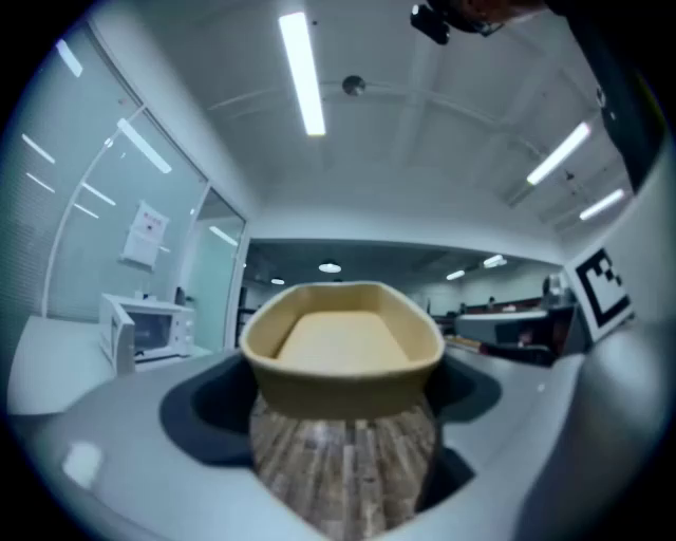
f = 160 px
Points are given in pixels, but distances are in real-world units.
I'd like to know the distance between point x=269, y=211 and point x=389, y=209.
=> 2.00 meters
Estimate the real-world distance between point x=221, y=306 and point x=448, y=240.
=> 3.57 meters
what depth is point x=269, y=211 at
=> 2.51 meters
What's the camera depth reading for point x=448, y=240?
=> 2.26 meters
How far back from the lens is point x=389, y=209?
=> 2.42 meters
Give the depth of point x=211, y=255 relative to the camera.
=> 1.71 meters
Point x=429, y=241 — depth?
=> 2.26 meters
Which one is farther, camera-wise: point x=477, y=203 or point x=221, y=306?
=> point x=477, y=203
